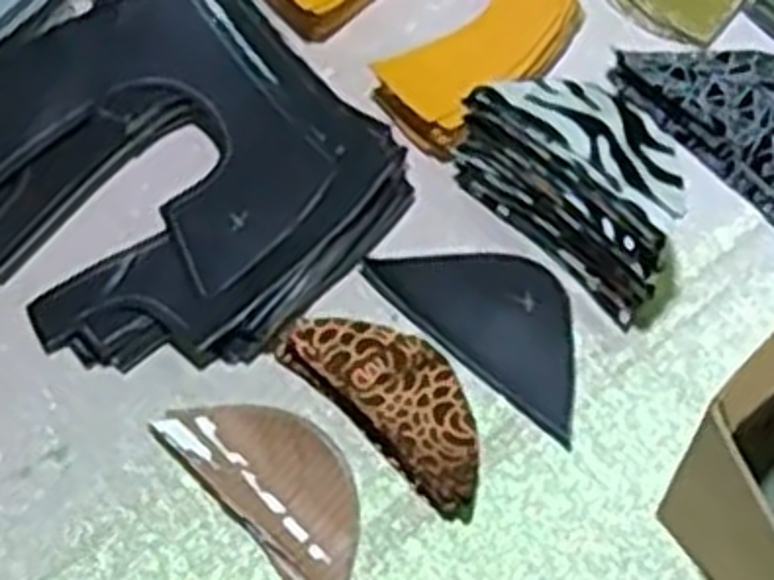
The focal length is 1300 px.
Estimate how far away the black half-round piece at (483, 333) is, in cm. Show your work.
Edges: (363, 264), (572, 434)
Real size ≈ 13.2 cm
Apparent size = √((572 − 363)² + (434 − 264)²) = 269 px
Distance = focal length × real size / apparent size = 1300 × 13.2 / 269 = 63.8 cm
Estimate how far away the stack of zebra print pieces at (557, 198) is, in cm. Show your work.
Edges: (466, 98), (670, 276)
Real size ≈ 13.0 cm
Apparent size = √((670 − 466)² + (276 − 98)²) = 271 px
Distance = focal length × real size / apparent size = 1300 × 13.0 / 271 = 62.4 cm
